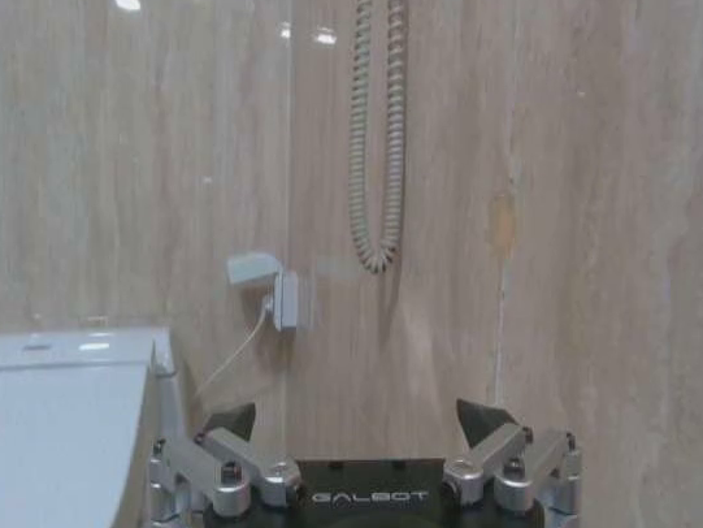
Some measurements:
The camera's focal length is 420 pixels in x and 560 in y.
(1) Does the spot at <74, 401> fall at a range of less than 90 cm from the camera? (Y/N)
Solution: Y
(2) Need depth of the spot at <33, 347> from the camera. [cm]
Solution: 70.4
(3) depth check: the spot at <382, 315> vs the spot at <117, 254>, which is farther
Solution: spot at <117, 254>
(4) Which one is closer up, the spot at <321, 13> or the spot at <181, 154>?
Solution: spot at <321, 13>
